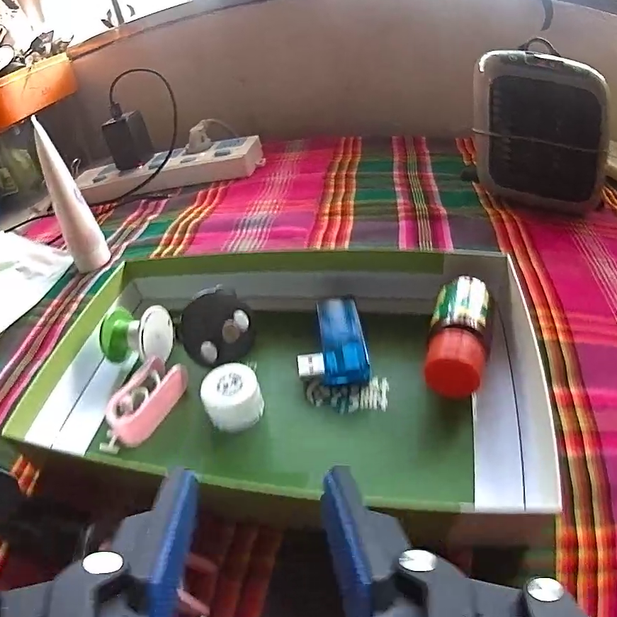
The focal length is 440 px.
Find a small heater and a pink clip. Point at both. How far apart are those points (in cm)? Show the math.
Small heater: at (539, 106), depth ≈ 23.4 cm
Pink clip: at (142, 403), depth ≈ 22.1 cm
Gap in the image plane ≈ 35.1 cm
Depth gap = 23.4 − 22.1 = 1.3 cm
Distance = √(gap in the image plane² + depth gap²) = √(35.1² + 1.3²) = 35.1 cm
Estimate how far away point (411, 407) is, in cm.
19.4
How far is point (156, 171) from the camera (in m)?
0.447
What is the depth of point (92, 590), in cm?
6.9
